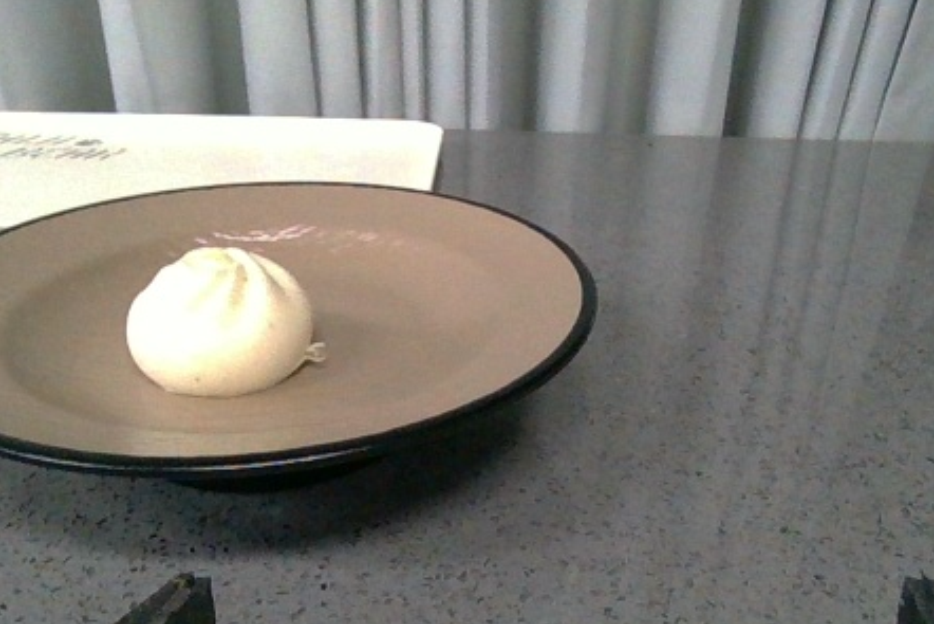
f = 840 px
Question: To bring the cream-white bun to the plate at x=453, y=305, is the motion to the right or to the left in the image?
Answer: right

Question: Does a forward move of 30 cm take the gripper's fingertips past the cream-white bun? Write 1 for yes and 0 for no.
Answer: 1

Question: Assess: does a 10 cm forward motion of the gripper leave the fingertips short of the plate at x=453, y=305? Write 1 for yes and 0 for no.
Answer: 1

